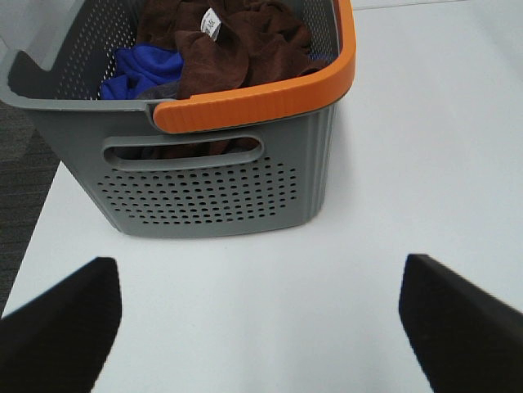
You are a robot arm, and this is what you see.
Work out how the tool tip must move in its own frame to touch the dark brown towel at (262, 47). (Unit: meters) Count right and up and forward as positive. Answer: 0.009, 0.048, 0.388
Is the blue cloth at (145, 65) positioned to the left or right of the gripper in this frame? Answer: left
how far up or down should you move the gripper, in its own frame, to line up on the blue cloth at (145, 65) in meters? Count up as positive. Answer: 0.028
